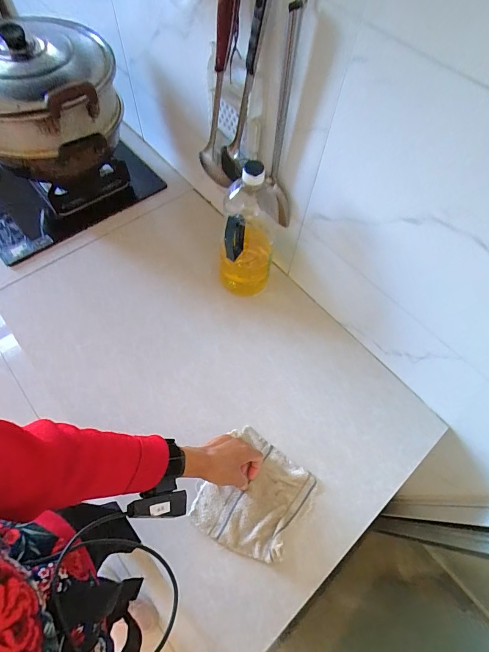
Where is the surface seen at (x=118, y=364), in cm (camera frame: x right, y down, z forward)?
(-25.0, 7.6, 66.4)

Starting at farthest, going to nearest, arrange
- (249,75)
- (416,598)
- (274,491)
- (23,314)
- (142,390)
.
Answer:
(416,598), (23,314), (142,390), (274,491), (249,75)

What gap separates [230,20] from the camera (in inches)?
17.77

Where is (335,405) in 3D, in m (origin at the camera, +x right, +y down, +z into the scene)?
(0.170, 0.149, 0.625)

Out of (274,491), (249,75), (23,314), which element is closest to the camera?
(249,75)

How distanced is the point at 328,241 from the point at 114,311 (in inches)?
18.27

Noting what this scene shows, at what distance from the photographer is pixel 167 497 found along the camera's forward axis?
1.400 feet

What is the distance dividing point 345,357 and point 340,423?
0.128 metres

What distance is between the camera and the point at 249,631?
0.485 meters

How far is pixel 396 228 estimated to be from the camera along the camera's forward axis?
477 millimetres

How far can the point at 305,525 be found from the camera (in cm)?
53.2

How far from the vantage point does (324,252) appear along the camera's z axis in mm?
629

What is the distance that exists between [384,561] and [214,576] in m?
0.763

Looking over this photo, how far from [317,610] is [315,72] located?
1378mm

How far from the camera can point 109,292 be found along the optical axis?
0.737m

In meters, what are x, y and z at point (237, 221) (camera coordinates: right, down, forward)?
(-0.012, -0.176, 0.560)

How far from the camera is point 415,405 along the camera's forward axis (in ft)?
2.072

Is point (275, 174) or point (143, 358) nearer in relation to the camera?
point (275, 174)

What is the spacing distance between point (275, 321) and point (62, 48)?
76.7 cm

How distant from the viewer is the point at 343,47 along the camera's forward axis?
1.251ft

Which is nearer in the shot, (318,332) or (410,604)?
(318,332)

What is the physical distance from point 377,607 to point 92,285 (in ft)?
3.841
